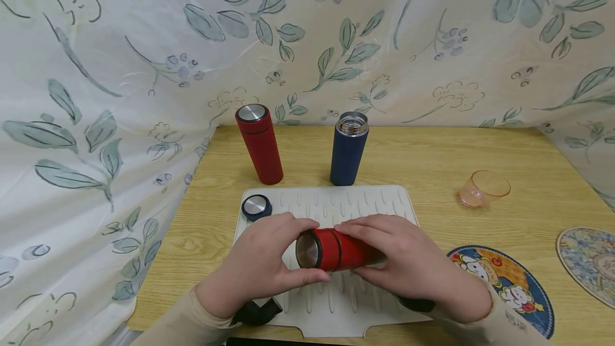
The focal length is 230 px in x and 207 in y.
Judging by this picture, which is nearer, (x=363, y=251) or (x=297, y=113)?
(x=363, y=251)

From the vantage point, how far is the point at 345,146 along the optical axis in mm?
470

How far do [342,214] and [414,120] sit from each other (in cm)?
42.9

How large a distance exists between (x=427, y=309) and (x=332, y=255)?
15.7 cm

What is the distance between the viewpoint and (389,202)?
0.533 meters

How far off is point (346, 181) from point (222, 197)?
31.5 centimetres

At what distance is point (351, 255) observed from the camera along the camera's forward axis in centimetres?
30.4

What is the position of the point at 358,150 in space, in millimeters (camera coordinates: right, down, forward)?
(112, -54, 482)

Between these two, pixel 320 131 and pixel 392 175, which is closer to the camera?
pixel 392 175

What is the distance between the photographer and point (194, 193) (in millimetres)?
579

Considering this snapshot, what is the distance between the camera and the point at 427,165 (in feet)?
1.997

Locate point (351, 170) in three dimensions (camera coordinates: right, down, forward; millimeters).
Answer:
(108, -7, 533)

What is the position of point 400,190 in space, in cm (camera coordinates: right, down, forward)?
(23.3, 4.6, 55.4)

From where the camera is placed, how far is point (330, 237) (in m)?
0.293

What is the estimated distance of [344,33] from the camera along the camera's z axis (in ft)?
1.615

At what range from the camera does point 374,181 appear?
0.580 metres

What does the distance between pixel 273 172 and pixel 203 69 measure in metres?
0.281

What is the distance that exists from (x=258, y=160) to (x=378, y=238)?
0.331 metres

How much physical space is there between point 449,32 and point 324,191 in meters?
0.473

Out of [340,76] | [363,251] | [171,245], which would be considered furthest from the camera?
[340,76]

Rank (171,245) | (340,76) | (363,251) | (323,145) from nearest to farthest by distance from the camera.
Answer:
(363,251) < (171,245) < (340,76) < (323,145)

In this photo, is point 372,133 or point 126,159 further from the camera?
point 372,133

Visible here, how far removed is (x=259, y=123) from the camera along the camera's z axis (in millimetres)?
423
